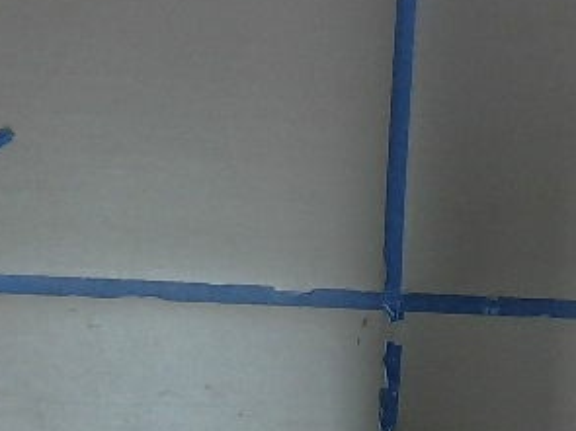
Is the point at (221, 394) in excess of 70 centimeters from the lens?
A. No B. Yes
A. No
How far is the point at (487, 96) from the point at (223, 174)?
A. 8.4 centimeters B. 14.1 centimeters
B. 14.1 centimeters
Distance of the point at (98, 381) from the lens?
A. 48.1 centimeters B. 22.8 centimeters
A. 48.1 centimeters
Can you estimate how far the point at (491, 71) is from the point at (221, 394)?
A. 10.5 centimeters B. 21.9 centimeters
B. 21.9 centimeters
